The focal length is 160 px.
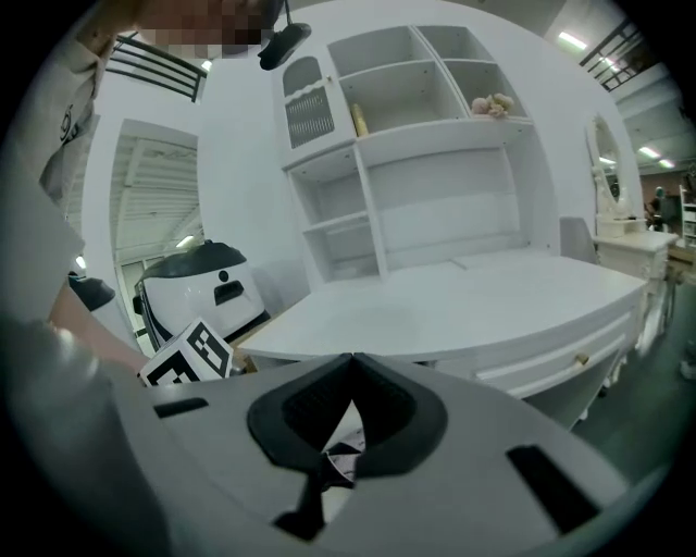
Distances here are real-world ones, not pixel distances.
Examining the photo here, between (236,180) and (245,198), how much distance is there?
17.2cm

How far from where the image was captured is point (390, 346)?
8.59 inches

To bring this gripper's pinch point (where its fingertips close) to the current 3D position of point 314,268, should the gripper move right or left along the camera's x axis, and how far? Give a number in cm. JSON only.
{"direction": "left", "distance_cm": 13.3}

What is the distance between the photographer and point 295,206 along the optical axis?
0.568 metres

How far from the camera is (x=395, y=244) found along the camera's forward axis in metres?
0.725

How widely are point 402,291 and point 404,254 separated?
0.332 m

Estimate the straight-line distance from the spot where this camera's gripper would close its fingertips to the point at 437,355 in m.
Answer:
0.149

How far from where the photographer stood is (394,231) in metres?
0.712

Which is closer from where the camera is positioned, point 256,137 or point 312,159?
point 312,159

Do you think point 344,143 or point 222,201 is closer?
point 344,143

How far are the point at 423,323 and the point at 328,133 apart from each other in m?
0.631

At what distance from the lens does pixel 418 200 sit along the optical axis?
2.132 ft

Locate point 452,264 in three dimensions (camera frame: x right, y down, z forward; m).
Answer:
(0.407, -0.044, 0.581)

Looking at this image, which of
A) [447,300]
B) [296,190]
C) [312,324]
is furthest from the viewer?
[296,190]

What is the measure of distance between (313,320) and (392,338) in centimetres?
20.4

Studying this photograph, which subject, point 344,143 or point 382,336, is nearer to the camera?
point 382,336

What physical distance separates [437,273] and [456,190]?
0.402 m

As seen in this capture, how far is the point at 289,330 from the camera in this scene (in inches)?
13.54

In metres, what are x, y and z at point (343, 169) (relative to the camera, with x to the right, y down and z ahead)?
(-0.028, -0.449, 0.614)

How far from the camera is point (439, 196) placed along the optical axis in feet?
2.028

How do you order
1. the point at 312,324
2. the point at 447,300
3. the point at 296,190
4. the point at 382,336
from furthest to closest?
the point at 296,190 → the point at 312,324 → the point at 447,300 → the point at 382,336

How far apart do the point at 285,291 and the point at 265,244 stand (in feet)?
1.028

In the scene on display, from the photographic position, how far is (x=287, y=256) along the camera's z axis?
90.3 centimetres

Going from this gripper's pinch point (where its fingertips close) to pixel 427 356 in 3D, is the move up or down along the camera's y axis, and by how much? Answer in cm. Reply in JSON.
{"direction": "down", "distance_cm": 5.0}

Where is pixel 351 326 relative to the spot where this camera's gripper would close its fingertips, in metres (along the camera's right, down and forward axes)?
(0.011, 0.045, 0.199)

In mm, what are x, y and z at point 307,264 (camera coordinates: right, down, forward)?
(-164, -43, 618)

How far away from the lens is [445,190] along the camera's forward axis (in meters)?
0.605
